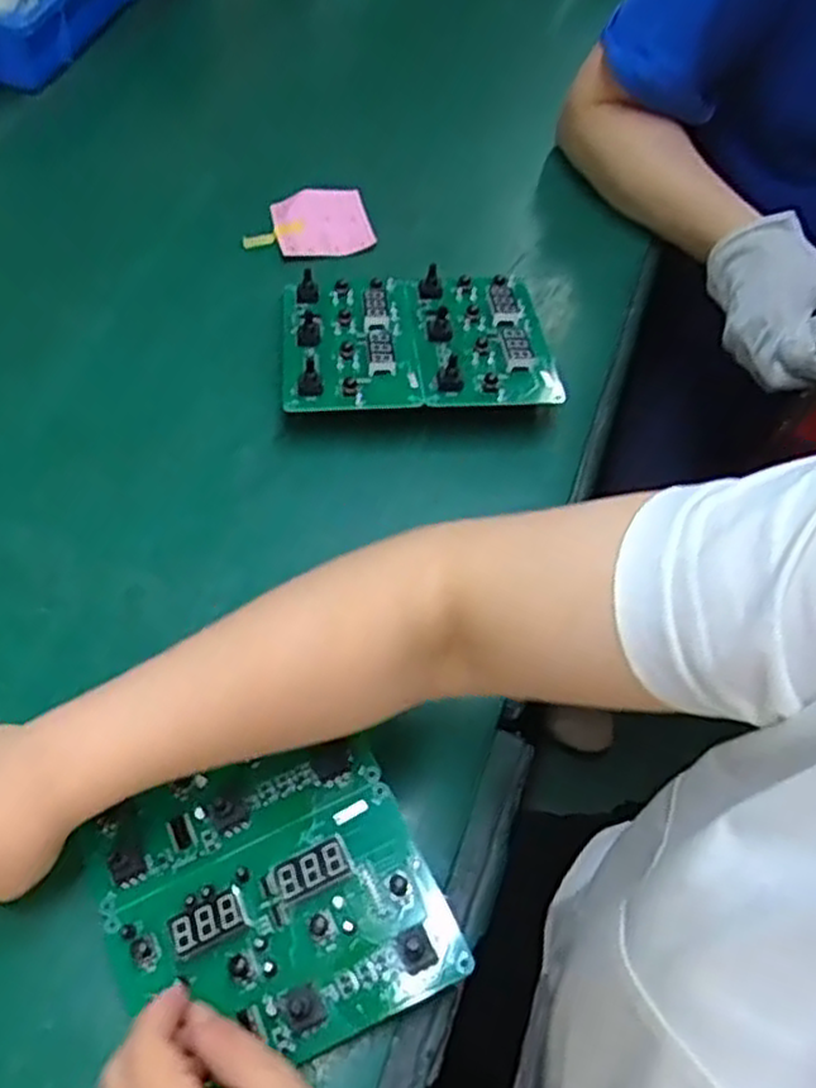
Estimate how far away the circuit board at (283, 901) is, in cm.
42.6
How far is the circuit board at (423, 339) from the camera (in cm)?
63.9
